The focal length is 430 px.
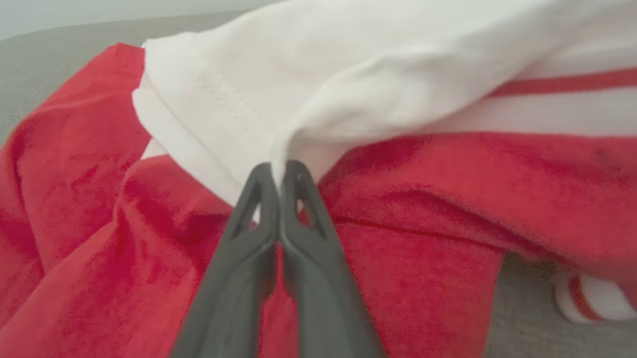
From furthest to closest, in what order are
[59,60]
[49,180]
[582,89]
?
[59,60]
[49,180]
[582,89]

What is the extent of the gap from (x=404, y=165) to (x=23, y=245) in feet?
0.47

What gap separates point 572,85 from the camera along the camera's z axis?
92 mm

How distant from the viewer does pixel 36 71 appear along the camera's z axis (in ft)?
1.12

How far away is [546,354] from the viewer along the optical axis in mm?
111

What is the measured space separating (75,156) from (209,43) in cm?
8.1

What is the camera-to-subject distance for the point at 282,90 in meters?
0.12

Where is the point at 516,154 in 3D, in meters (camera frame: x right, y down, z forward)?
(0.045, -0.006, 0.098)

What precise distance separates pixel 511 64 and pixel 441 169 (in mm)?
28

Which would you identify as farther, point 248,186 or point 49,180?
point 49,180

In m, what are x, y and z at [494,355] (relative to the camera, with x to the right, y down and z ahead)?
(0.046, 0.046, 0.114)

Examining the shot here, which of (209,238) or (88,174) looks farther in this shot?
(88,174)

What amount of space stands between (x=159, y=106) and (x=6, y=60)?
1.237ft

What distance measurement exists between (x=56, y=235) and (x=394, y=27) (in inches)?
5.24

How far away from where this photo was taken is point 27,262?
15.0 centimetres

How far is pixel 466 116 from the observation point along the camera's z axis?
4.07 inches

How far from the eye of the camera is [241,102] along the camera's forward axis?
4.75 inches

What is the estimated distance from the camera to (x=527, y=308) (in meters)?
0.12

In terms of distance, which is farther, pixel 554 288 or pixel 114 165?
pixel 114 165

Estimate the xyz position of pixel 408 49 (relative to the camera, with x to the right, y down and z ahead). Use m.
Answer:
(0.020, -0.029, 0.094)

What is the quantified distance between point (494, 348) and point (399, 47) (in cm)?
8.1

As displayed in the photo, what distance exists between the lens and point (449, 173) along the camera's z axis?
103 mm

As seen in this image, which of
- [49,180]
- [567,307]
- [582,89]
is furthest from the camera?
[49,180]
